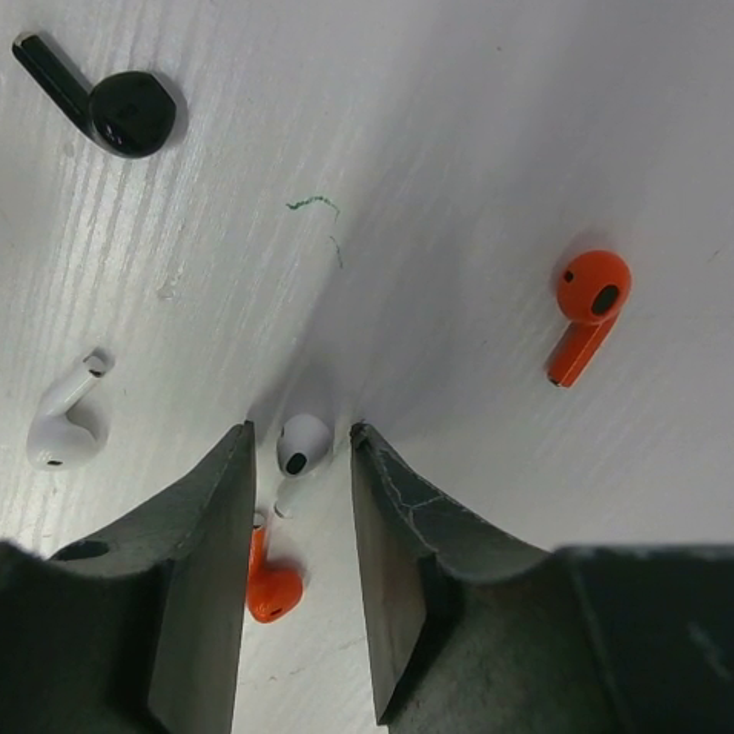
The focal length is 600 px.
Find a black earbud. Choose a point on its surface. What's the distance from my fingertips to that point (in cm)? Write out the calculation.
Where the fingertips would meet: at (302, 435), depth ≈ 14.9 cm
Black earbud: at (128, 112), depth ≈ 11.3 cm
Ahead = object depth − fingertip depth = 11.3 − 14.9 = -3.6 cm
Right of the fingertips ≈ -3.3 cm
Down from the fingertips ≈ -6.5 cm
Distance = √(ahead² + right² + down²) = √((-3.6)² + (-3.3)² + (-6.5)²) = 8.1 cm
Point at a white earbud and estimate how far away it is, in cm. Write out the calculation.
Location: (59, 446)
Opposite edges: (63, 469), (68, 374)
Apparent span = √((68 − 63)² + (469 − 374)²) = 95 px
True span ≈ 2.4 cm
Distance from the camera = focal length × true span ÷ apparent span = 600 × 2.4 ÷ 95 = 15.2 cm
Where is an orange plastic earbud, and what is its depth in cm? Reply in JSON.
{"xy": [595, 284], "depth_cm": 11.7}
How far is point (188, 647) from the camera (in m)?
0.061
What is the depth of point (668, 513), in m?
0.156
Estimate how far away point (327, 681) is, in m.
0.193
